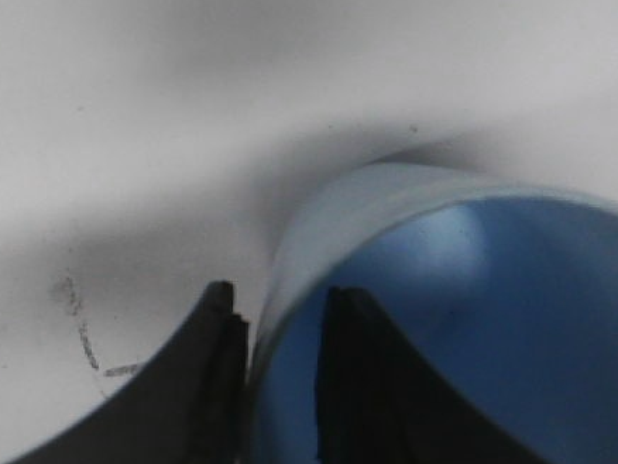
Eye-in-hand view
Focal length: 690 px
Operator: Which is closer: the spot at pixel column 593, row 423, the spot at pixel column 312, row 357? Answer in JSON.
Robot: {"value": "spot at pixel column 593, row 423"}
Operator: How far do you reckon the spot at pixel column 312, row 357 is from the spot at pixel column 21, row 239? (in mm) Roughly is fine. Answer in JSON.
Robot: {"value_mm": 79}
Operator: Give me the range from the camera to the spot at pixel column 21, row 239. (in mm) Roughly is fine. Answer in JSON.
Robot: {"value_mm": 171}
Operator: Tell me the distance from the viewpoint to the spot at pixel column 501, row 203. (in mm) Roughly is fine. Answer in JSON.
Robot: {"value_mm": 181}
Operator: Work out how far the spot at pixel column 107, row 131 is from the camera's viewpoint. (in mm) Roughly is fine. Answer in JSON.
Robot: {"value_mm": 166}
